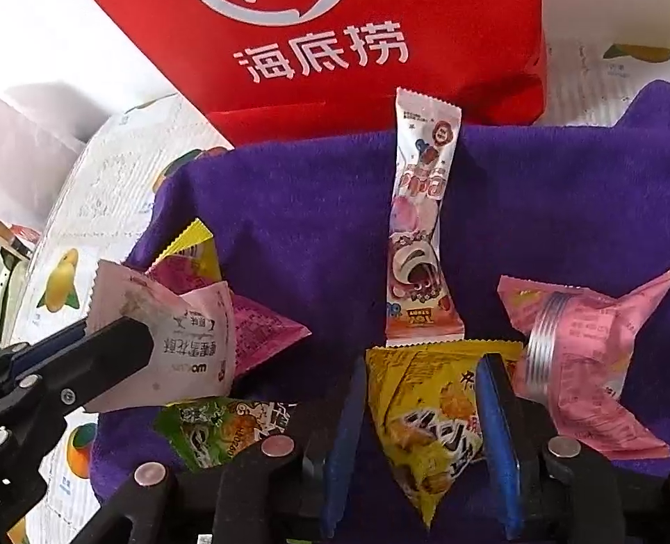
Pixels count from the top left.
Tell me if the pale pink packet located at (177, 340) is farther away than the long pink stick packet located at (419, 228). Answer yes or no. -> no
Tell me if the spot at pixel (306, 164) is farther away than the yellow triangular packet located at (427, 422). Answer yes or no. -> yes
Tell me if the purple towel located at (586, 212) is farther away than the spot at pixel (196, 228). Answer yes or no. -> no
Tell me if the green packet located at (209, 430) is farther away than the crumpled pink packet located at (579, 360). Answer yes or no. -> yes
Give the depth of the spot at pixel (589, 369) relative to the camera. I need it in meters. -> approx. 0.119 m
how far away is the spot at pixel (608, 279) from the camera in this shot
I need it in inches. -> approx. 6.7 in
